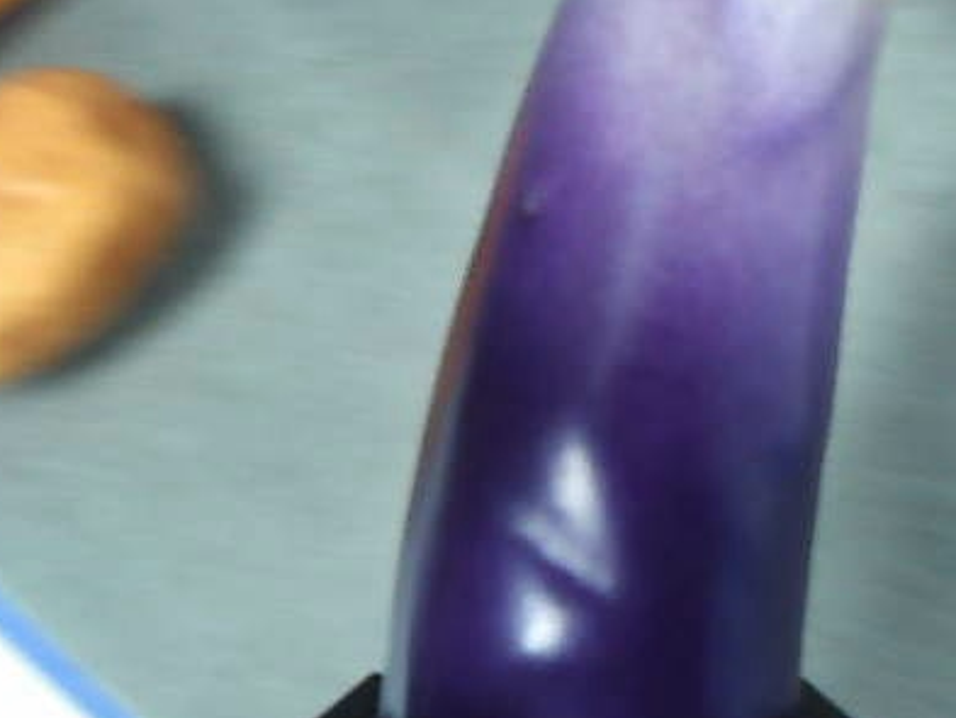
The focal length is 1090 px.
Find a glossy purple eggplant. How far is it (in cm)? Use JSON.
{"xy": [621, 492], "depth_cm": 8.0}
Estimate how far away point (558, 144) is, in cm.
8.6
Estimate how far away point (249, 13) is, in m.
0.32
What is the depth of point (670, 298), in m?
0.08
